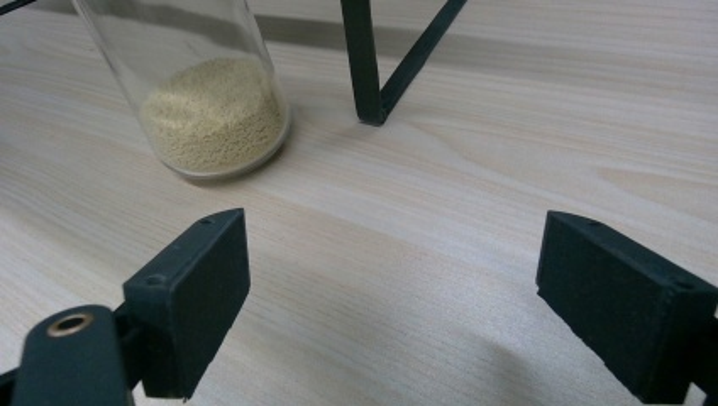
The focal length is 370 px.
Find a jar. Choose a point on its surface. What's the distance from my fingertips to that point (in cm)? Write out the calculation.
Where the fingertips would meet: pixel (387, 231), depth ≈ 11.2 cm
Jar: pixel (183, 48), depth ≈ 9.8 cm
Forward = object depth − fingertip depth = 9.8 − 11.2 = -1.4 cm
Right of the fingertips ≈ -5.6 cm
Down from the fingertips ≈ -5.0 cm
Straight-line distance = √(forward² + right² + down²) = √((-1.4)² + (-5.6)² + (-5.0)²) = 7.6 cm
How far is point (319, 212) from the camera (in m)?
0.116
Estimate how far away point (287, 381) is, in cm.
8.3
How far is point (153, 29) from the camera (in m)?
0.092
